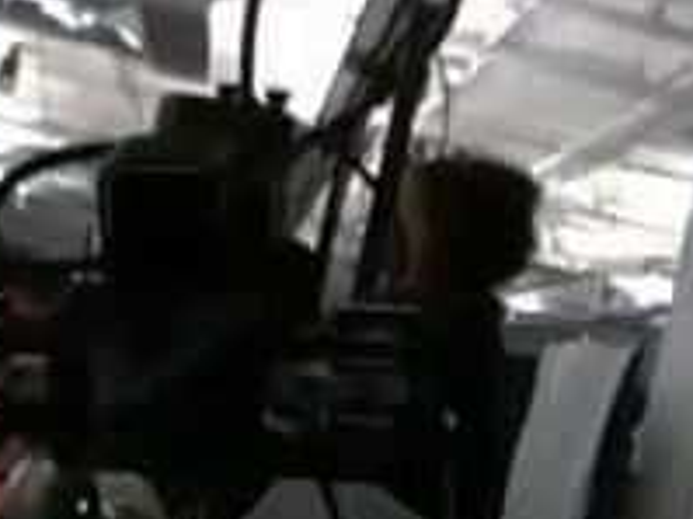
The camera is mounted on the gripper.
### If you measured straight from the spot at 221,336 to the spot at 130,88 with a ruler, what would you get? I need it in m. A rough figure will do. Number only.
5.4

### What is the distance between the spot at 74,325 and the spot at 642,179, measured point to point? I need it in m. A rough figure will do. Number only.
5.3

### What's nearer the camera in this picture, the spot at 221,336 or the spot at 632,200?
spot at 221,336

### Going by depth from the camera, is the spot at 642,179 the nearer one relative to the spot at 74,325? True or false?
False.

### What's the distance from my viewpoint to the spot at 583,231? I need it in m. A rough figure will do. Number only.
5.5

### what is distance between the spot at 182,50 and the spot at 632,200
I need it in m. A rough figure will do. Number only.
2.2

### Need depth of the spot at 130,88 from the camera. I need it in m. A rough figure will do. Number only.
5.6

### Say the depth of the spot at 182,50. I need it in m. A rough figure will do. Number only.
5.3

